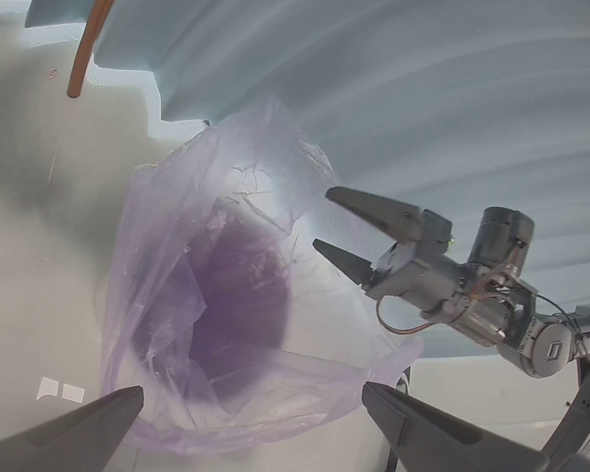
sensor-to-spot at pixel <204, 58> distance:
35.6 cm
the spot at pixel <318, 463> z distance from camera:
65.6 cm
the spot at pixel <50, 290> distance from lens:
22.3 cm
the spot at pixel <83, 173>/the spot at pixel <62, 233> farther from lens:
the spot at pixel <83, 173>
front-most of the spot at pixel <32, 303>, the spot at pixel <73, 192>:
the spot at pixel <32, 303>
